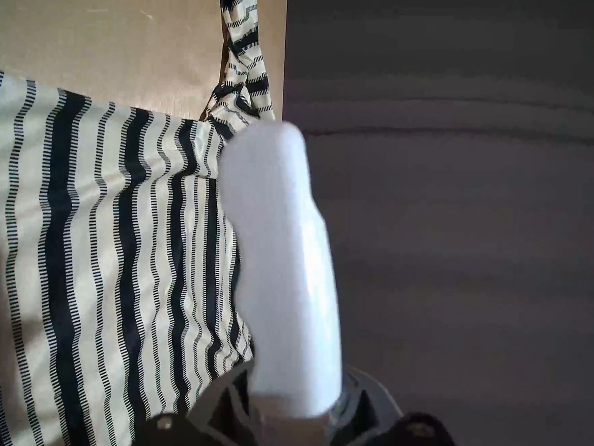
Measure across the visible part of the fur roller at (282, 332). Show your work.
Physical span ≈ 2.3 cm
Opposite edges: (252, 337), (339, 324)
Apparent span = √((339 - 252)² + (337 - 324)²) = 88 px
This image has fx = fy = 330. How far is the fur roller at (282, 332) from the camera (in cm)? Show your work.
Depth = focal length × physical span / apparent span = 330 × 2.3 / 88 = 8.6 cm
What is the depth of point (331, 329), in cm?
8.5
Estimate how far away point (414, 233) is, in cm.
101.6
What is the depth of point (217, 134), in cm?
30.5
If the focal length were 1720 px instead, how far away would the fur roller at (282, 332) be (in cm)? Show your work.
Depth = focal length × physical span / apparent span = 1720 × 2.3 / 88 = 45.0 cm
